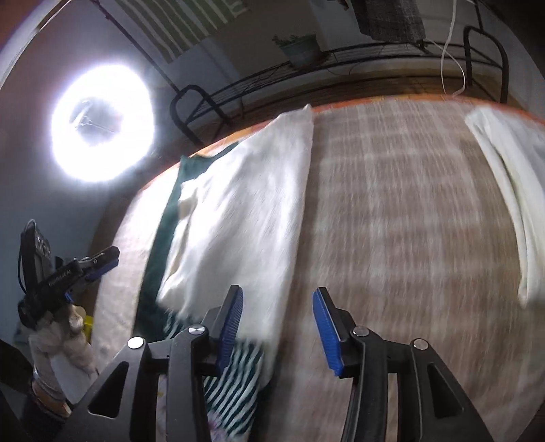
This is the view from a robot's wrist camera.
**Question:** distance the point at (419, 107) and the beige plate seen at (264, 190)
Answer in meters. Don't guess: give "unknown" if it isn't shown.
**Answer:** unknown

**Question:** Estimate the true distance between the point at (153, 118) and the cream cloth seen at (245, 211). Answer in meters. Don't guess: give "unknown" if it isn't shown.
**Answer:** 0.419 meters

